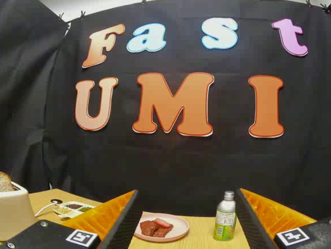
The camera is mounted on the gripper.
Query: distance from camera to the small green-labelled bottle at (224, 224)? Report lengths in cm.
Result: 43.4 cm
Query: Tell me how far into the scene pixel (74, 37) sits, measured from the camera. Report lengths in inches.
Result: 48.6 in
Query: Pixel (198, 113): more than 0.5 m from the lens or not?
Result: yes
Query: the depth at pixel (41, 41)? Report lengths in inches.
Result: 44.0 in
